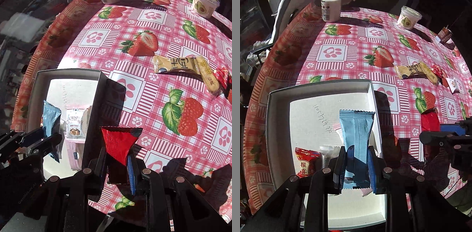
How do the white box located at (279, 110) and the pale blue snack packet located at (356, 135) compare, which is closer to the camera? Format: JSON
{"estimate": "pale blue snack packet"}
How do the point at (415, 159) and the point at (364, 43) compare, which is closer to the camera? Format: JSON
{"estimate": "point at (415, 159)"}
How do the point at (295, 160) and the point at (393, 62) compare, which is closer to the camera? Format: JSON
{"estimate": "point at (295, 160)"}
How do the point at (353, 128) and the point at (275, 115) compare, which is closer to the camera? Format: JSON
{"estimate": "point at (353, 128)"}
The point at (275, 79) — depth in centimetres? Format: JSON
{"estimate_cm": 20.2}
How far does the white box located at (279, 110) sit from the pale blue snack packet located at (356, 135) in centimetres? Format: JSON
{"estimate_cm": 19.0}
